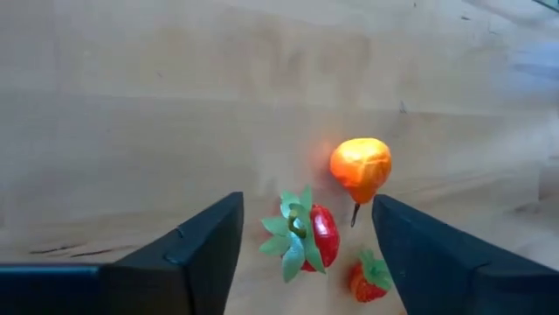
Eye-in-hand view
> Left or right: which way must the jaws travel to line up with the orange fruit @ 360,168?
right
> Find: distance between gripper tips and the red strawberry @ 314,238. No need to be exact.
3 cm
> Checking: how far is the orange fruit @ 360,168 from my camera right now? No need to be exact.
14 cm
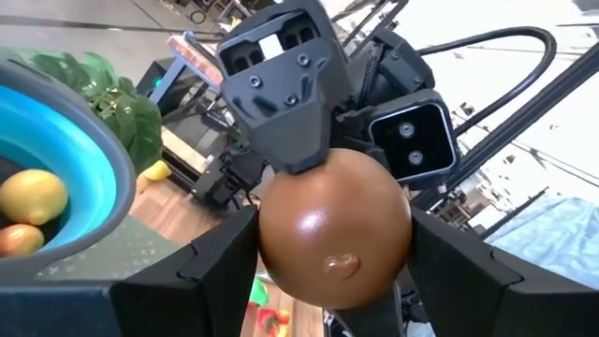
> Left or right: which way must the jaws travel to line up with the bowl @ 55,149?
left
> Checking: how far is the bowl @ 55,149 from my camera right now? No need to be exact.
28 cm
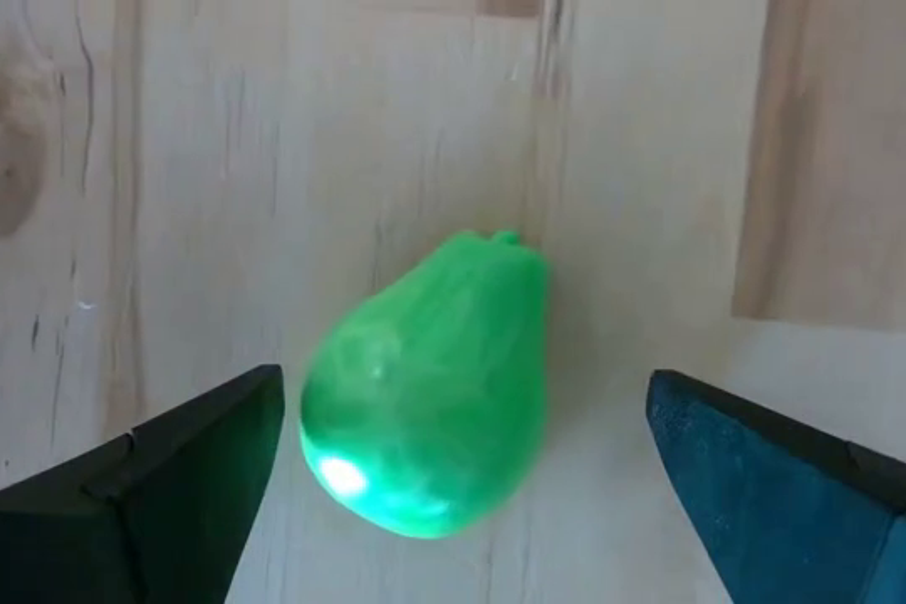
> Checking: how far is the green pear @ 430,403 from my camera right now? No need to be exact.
9 cm
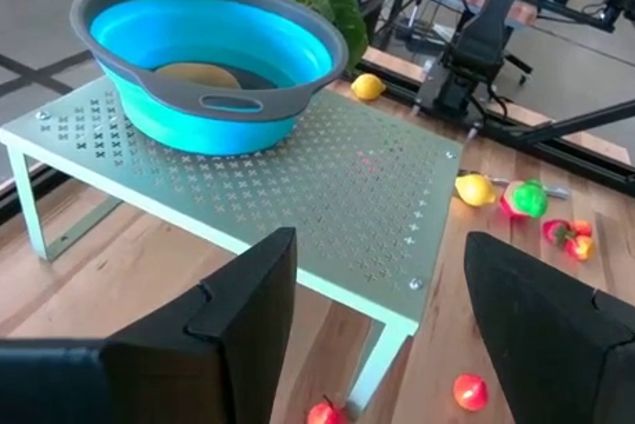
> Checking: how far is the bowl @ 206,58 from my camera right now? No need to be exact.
42 cm
